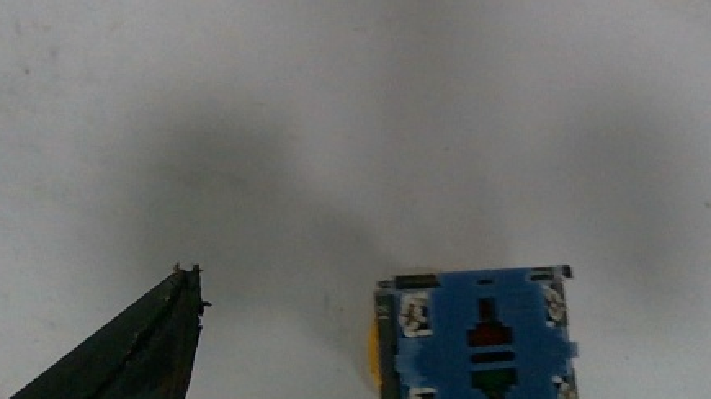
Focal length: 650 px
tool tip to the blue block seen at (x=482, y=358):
0.7 in
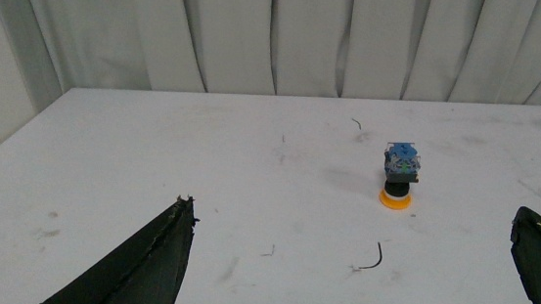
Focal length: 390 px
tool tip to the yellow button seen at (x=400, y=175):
13.8 in
